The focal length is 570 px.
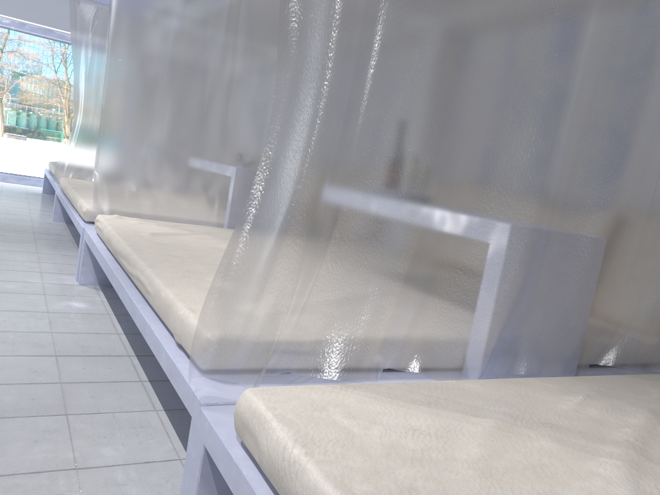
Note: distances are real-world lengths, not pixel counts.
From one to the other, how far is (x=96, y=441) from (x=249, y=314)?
0.69 m

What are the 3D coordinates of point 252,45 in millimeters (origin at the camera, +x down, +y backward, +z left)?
(-1149, -3252, 442)

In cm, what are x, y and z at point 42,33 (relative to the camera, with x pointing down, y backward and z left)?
(-269, -718, 361)

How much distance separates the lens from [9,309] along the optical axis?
2430 mm

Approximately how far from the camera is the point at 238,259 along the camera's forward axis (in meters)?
1.17

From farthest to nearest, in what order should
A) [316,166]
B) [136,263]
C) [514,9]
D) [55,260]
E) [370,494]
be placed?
[55,260], [136,263], [514,9], [316,166], [370,494]

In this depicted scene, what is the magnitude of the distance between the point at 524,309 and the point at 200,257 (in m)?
1.21

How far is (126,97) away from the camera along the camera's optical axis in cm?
302

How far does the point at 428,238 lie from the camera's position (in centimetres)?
131

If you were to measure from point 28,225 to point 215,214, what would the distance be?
2.06 m

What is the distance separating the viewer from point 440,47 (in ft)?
4.04

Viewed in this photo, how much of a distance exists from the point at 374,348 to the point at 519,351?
1.80 feet

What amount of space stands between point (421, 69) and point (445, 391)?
68 cm

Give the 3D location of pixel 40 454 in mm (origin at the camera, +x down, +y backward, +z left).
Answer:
(506, -1401, 710)

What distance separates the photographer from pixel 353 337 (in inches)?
49.3

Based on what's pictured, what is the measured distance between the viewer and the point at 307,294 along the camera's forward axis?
4.00 feet

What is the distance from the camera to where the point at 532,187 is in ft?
4.62

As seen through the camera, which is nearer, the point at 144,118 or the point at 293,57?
the point at 293,57

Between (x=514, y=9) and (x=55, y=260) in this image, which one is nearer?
(x=514, y=9)

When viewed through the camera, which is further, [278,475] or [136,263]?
[136,263]

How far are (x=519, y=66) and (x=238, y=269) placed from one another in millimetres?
821

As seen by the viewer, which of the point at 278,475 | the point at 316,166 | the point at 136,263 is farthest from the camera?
the point at 136,263

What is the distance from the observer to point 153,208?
10.5ft
